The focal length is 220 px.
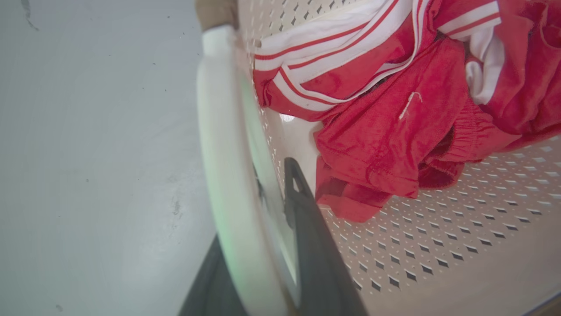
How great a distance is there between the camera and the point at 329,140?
0.23 m

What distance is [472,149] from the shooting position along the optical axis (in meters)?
0.18

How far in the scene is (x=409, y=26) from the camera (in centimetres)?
20.1

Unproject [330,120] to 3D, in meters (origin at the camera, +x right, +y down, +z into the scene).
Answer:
(0.054, -0.033, 0.231)

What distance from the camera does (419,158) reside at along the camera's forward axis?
0.20 meters

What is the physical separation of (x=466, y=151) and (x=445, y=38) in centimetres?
10.6

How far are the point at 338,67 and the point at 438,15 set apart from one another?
0.325 feet

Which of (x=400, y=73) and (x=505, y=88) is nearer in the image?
(x=505, y=88)

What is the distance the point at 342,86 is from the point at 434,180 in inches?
5.49

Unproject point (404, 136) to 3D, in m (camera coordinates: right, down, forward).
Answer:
(0.116, -0.013, 0.199)

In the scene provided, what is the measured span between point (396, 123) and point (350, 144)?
0.05m

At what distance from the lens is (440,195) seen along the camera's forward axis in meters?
0.22

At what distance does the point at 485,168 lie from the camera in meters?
0.22

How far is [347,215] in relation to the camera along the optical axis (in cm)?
22.7

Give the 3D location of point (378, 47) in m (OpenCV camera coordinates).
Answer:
(0.099, -0.104, 0.212)

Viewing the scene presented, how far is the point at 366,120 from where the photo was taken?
0.21 m

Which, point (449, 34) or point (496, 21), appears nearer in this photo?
point (496, 21)

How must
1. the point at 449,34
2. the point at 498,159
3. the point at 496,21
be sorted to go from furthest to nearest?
1. the point at 498,159
2. the point at 449,34
3. the point at 496,21

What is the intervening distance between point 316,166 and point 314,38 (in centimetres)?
13.9

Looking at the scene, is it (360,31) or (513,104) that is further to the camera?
(360,31)

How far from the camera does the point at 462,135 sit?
0.587 feet

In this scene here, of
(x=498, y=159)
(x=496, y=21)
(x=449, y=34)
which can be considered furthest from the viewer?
(x=498, y=159)

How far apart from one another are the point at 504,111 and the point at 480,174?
8.5cm
